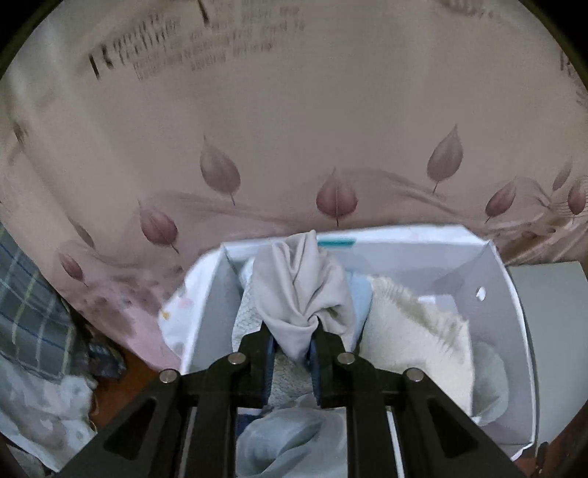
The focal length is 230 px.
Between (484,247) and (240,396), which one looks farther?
(484,247)

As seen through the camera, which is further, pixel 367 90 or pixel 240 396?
pixel 367 90

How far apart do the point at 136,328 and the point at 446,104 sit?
0.725m

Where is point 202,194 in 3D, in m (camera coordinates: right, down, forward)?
(-0.128, -0.086, 0.303)

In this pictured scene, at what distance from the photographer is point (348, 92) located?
176 mm

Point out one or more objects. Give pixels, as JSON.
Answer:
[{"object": "plaid cloth", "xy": [33, 309]}, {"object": "grey-blue garment", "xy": [283, 438]}, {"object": "white box drawer", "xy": [511, 294]}]

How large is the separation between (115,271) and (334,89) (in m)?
0.479

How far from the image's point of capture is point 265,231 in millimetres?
369

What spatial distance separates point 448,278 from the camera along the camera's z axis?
0.776 ft

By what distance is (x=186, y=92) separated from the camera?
17.3cm

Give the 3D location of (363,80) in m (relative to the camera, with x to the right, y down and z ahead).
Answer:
(0.071, -0.168, 0.163)

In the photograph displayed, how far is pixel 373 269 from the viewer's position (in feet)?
0.752

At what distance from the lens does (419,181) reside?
0.868ft

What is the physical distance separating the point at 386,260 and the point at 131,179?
0.346 metres

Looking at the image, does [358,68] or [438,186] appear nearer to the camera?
[358,68]

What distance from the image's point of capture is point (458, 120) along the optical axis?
0.173 metres

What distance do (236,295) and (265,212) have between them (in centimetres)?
15.3

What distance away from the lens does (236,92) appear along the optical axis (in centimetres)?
18.0
